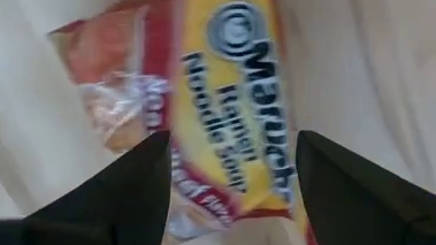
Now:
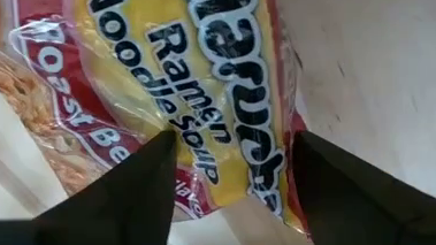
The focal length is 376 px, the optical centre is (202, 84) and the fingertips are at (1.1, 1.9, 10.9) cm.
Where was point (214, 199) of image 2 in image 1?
[242, 205]
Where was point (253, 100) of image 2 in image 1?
[276, 129]
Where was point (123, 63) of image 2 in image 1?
[198, 107]
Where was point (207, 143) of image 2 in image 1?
[240, 164]
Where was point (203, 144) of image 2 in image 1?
[236, 165]
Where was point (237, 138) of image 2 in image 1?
[263, 155]
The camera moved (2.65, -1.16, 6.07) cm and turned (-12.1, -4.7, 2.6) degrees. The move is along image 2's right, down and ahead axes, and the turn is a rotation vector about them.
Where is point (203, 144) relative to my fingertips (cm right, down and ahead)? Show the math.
Same point in image 1: (236, 165)
Lens distortion: small
Corrected for the turn = (236, 165) rotated by (12.1, 4.7, -2.6) degrees = (268, 83)
Shift in x = 268 - 203 = 65 px
Pixels from centre = 268 - 202 = 66 px
Depth = (focal length * move right - pixels from centre * move ahead) / shift = (376 * 2.65 - 66 * 6.07) / 65 = (996.4 - 400.62) / 65 = 595.78 / 65 = 9.2 cm
Right of the camera = (x - centre x) * depth / focal length = (203 - 202) * 9.2 / 376 = 0.0 cm
Down from the camera = (y - centre y) * depth / focal length = (144 - 84) * 9.2 / 376 = 1.5 cm
From the fingertips = (right, down, depth) - fingertips = (0.0, 1.5, 9.2) - (1.1, 1.9, 10.9) = (-1.1, -0.4, -1.7) cm
Would closing now pinch that exact spot? yes
